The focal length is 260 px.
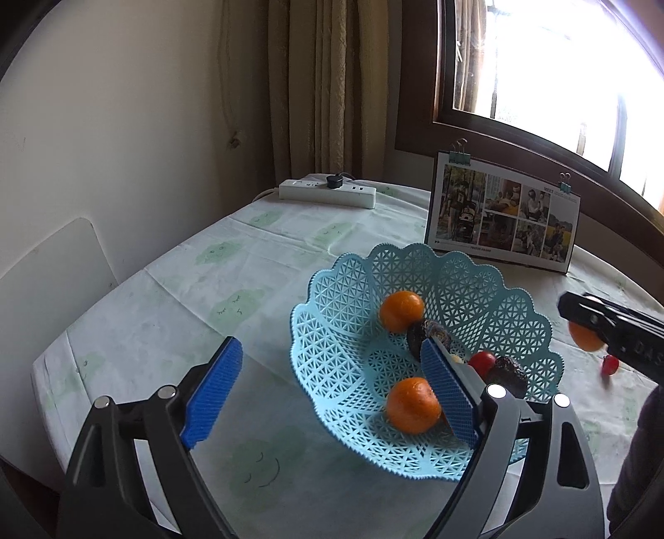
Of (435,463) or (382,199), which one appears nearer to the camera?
(435,463)

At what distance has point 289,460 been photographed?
0.446 ft

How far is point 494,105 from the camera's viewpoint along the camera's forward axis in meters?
0.633

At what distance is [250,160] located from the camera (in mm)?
745

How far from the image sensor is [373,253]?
0.793 feet

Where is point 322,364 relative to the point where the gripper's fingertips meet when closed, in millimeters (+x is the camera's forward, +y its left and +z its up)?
(42, 5, -31)

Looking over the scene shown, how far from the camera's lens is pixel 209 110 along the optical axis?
549 mm

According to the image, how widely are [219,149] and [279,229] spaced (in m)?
0.457

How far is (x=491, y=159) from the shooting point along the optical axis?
602 millimetres

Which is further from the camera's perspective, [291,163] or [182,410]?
[291,163]

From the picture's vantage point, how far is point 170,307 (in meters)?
0.244

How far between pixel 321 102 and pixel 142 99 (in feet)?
1.619

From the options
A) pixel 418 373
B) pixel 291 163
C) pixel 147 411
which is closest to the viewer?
pixel 147 411

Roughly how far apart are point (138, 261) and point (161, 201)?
16.9 centimetres

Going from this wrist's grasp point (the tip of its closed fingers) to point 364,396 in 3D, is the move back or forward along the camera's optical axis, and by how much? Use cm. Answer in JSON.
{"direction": "forward", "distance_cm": 4.3}

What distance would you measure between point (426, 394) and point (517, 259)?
314 millimetres

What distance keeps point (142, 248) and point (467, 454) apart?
2.400 feet

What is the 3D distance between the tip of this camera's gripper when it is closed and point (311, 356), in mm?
46

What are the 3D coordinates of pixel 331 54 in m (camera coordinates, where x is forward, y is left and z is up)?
(0.505, -0.007, 0.591)

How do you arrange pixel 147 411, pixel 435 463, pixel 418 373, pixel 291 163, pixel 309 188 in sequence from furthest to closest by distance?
pixel 291 163 → pixel 309 188 → pixel 418 373 → pixel 435 463 → pixel 147 411

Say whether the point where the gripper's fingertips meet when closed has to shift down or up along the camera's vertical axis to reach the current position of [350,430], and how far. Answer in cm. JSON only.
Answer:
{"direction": "down", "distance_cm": 5.7}

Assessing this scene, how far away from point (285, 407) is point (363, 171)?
28.21 inches

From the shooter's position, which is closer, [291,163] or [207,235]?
[207,235]

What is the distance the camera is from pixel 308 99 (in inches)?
25.05

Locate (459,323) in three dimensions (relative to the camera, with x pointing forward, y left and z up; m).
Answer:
(0.227, -0.130, -0.052)

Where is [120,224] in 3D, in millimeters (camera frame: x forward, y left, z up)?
(455, 504, 115)

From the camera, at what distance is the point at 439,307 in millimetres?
241
